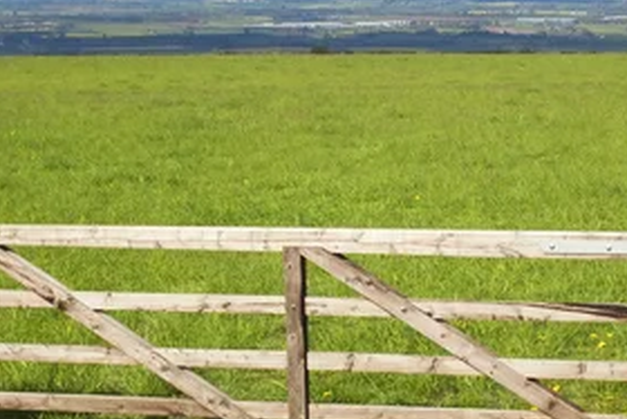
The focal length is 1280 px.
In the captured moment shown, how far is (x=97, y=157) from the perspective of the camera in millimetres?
28267

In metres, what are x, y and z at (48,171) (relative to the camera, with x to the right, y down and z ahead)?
(-5.57, -0.79, 26.57)

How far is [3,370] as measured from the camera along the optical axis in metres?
11.6

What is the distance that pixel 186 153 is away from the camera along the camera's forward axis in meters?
29.2

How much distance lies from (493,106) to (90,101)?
13.3m

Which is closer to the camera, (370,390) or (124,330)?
(124,330)

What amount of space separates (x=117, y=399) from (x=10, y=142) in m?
23.0

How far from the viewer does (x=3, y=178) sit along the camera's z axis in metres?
25.2

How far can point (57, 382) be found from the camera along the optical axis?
1133 cm

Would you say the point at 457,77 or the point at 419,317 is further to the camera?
the point at 457,77

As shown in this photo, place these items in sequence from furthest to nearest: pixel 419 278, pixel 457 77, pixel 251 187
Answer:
1. pixel 457 77
2. pixel 251 187
3. pixel 419 278

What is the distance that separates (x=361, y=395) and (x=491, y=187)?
44.4 ft

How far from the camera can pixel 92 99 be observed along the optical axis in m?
43.5

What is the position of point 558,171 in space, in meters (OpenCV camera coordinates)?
(4.93, -0.78, 26.11)

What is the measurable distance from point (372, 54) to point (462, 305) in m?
66.2

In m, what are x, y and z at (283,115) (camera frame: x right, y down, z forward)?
(-0.88, -2.75, 37.32)

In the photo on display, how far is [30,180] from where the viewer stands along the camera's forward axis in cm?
2515

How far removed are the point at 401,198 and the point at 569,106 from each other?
59.5ft

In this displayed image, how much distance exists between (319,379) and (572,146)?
19729mm

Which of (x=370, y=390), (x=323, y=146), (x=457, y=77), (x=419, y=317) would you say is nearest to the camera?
(x=419, y=317)

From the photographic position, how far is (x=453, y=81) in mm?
52952

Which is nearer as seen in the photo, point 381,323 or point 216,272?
point 381,323

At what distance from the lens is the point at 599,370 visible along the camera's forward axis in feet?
27.9
